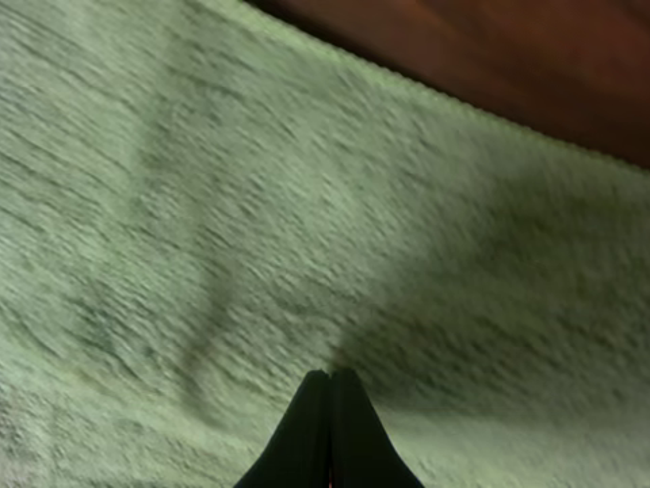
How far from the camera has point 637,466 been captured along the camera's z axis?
4.34 inches

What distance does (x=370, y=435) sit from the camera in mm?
65

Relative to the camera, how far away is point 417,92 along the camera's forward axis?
0.102 meters

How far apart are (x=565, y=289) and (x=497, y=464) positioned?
0.050m

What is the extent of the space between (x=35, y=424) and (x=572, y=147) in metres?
0.179

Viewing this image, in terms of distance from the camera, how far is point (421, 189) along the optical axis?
106 mm

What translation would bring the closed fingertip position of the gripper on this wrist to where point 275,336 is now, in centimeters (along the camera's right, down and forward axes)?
(-1.3, -0.9, 2.5)

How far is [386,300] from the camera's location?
0.371 ft

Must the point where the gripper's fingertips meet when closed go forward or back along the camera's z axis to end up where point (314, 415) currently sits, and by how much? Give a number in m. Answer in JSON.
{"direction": "back", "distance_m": 0.024}

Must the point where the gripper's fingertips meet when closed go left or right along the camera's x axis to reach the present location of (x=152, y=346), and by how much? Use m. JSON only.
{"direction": "left", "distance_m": 0.050}

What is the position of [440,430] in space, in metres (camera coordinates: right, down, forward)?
(0.031, 0.049, 0.115)

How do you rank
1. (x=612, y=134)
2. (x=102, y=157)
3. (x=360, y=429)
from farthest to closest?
(x=102, y=157) > (x=612, y=134) > (x=360, y=429)

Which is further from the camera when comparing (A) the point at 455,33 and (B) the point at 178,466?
(B) the point at 178,466

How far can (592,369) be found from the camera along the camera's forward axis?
0.349 ft

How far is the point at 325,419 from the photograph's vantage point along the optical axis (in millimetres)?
72

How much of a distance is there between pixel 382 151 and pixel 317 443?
67 millimetres

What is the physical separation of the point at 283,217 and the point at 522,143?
0.060 meters

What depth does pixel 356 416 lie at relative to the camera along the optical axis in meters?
0.070

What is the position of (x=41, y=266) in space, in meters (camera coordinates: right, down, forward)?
(-0.084, 0.007, 0.129)

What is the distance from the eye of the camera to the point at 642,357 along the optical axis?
4.08 inches

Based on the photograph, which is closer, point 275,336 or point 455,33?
point 455,33

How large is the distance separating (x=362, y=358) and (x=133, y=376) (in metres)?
0.069

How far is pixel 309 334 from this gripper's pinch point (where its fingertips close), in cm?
2.6

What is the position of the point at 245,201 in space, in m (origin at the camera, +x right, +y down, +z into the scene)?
(-0.021, -0.011, 0.115)

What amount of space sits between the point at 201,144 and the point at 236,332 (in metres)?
0.051

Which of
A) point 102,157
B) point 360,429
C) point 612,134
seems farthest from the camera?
point 102,157

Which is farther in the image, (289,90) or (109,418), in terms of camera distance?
(109,418)
